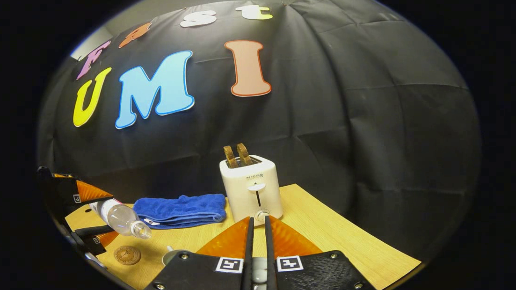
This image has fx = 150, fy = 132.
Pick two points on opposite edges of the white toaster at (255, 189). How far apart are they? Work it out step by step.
True span ≈ 11.5 cm
Edges: (227, 195), (278, 185)
Apparent span = √((278 - 227)² + (195 - 185)²) = 52 px
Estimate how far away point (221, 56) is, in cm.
46.7
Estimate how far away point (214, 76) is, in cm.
47.0
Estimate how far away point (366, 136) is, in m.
0.386
